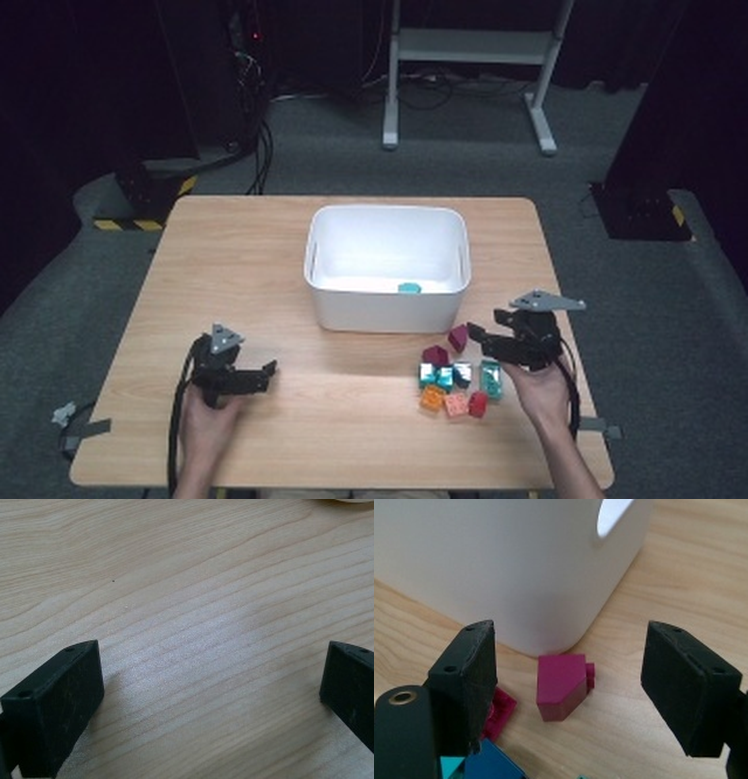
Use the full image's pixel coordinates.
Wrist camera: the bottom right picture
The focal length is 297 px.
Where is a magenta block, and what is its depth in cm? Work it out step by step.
Position in the image: (563, 687)
Endpoints: (564, 654), (564, 718)
Span in pixels = 718 - 654 = 64 px
True span ≈ 4.0 cm
Depth = focal length * true span / span in pixels = 297 * 4.0 / 64 = 18.6 cm
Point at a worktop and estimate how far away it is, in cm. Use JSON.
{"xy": [734, 552], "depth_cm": 25.3}
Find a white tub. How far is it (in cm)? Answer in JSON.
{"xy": [476, 545], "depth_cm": 12.9}
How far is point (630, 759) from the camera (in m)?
0.172
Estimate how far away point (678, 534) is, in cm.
27.4
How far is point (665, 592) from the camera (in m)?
0.238
